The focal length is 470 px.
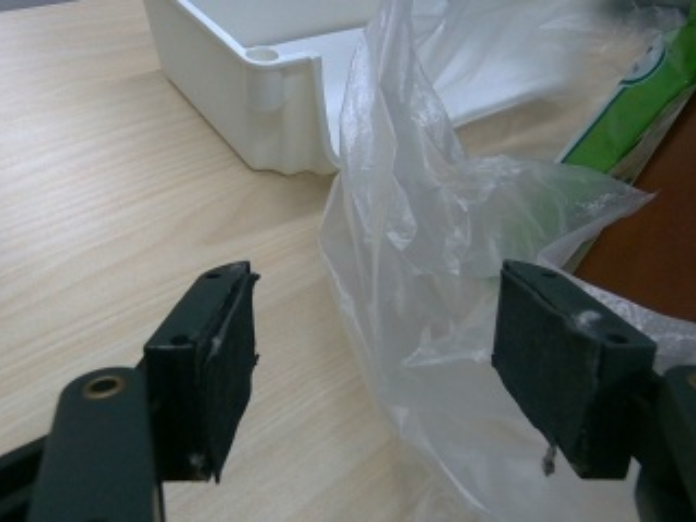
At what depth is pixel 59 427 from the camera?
0.191 ft

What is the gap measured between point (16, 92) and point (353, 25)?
0.28m

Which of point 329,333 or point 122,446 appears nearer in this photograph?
point 122,446

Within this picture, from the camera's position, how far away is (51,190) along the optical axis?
0.26m

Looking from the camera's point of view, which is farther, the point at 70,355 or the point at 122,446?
the point at 70,355

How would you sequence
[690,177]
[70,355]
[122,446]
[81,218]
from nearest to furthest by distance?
[122,446]
[690,177]
[70,355]
[81,218]

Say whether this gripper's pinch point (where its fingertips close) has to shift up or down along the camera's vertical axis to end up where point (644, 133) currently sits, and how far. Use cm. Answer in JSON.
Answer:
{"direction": "up", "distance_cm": 4.9}

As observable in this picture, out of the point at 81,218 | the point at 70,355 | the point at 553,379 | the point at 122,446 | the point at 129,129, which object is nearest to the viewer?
the point at 122,446

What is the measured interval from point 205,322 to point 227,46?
18.8 cm

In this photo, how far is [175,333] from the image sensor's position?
72 millimetres

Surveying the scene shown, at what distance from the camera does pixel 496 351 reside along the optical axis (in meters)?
0.10

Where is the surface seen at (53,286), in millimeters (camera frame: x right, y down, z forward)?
(-137, 12, 214)

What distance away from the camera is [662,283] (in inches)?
6.12

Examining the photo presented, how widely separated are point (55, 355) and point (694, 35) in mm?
250

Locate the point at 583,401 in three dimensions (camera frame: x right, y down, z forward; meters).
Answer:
(0.036, 0.021, 0.072)

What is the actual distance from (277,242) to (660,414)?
20.3cm

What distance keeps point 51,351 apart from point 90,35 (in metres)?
0.32

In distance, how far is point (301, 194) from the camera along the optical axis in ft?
0.91

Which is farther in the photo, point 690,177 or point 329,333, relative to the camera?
point 329,333

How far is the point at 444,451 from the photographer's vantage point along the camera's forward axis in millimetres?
173

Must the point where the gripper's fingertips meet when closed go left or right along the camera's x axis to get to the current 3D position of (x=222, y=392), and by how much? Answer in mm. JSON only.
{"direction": "left", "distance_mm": 29}

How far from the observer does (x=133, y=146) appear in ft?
0.96

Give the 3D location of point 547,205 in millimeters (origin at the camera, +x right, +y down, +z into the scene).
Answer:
(71, -20, 170)

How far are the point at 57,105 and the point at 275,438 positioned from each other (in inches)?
11.01

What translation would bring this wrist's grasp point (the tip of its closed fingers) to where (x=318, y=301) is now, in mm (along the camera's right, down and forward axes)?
(-22, 13, 112)

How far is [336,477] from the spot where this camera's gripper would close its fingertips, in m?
0.09

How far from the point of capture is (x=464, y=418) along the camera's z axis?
0.579 feet
